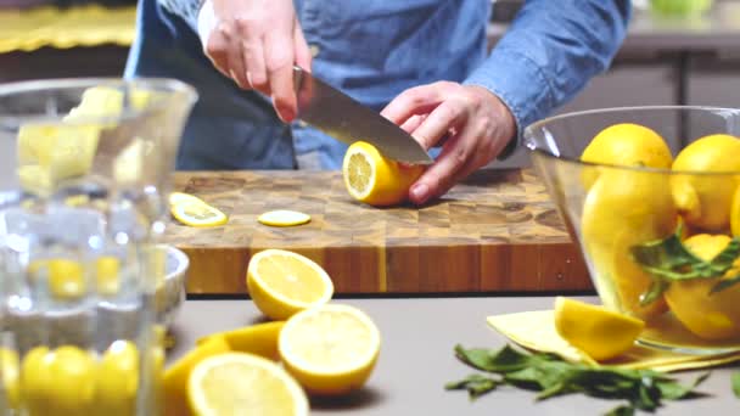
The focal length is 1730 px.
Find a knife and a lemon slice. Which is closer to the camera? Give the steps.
Knife: at (352, 119), depth ≈ 166.2 cm
Lemon slice: at (330, 348), depth ≈ 120.2 cm
Depths: 120.2 < 166.2
Closer: lemon slice
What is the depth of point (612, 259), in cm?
126.5
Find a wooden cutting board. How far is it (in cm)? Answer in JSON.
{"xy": [387, 239], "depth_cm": 149.4}
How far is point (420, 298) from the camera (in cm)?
143.5
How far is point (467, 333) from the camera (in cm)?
132.8
